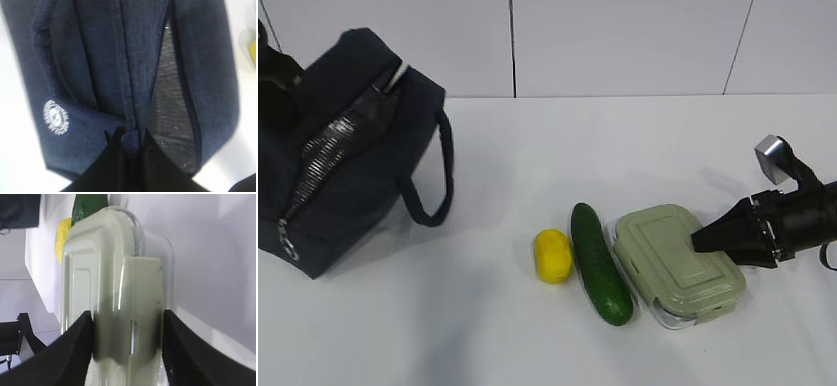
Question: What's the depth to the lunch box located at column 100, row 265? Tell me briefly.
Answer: It's roughly 10.7 centimeters from the lens.

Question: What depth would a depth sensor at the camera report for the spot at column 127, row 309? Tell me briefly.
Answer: Maybe 9.7 centimeters.

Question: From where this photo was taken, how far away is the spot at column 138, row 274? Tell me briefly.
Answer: The depth is 9.8 centimeters.

